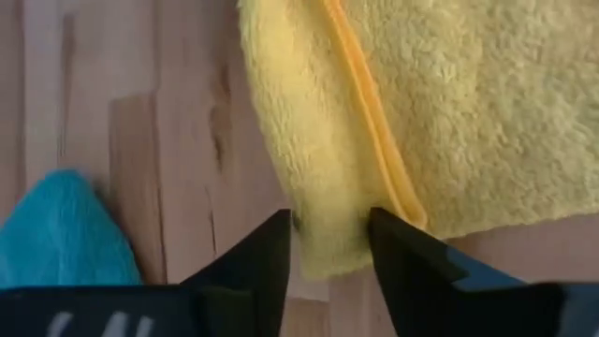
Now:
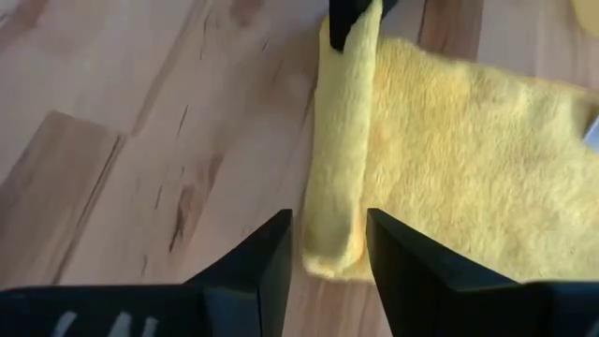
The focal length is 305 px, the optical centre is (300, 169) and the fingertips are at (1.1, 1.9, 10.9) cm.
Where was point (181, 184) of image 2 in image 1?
[206, 111]
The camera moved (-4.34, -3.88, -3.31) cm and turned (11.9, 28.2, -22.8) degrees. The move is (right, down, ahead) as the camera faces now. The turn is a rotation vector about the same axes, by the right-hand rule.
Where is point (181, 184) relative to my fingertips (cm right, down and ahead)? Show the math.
Same point in image 1: (206, 111)
Lens distortion: small
Corrected for the turn = (206, 111) rotated by (-11.9, -28.2, 22.8) degrees = (35, 91)
Parallax in x = 35 - 181 = -146 px
Pixels from centre = 35 - 300 = -265 px
Depth = (focal length * move right - pixels from centre * move ahead) / parallax = (305 * (-4.34) - (-265) * (-3.31)) / (-146) = (-1323.7 - 877.15) / (-146) = -2200.85 / (-146) = 15.1 cm
Right of the camera = (x - centre x) * depth / focal length = (181 - 300) * 15.1 / 305 = -5.9 cm
Down from the camera = (y - centre y) * depth / focal length = (184 - 169) * 15.1 / 305 = 0.7 cm
From the fingertips = (right, down, depth) - fingertips = (-5.9, 0.7, 15.1) - (1.1, 1.9, 10.9) = (-7.0, -1.2, 4.2) cm
Between the fingers? no
